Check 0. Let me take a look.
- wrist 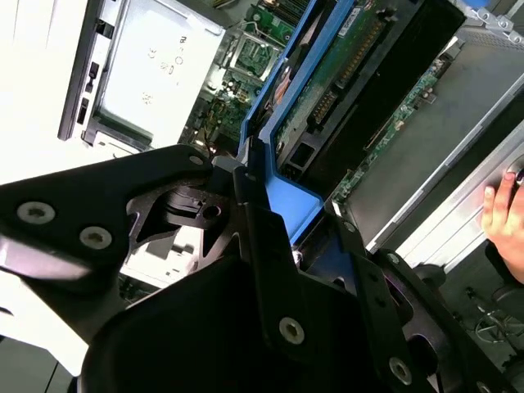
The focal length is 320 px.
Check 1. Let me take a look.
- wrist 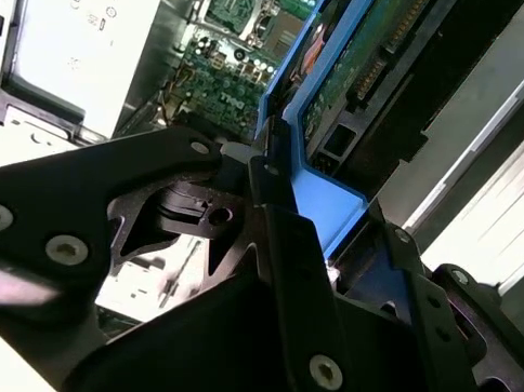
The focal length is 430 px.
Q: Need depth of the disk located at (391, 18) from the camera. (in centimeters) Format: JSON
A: {"estimate_cm": 12}
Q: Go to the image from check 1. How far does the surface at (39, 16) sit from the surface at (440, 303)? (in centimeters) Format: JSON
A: {"estimate_cm": 30}
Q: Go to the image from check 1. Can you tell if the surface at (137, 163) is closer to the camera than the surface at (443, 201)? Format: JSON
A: {"estimate": true}
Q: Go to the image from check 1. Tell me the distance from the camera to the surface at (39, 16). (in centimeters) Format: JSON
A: {"estimate_cm": 28}
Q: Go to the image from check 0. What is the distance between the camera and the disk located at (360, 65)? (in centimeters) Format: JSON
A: {"estimate_cm": 12}
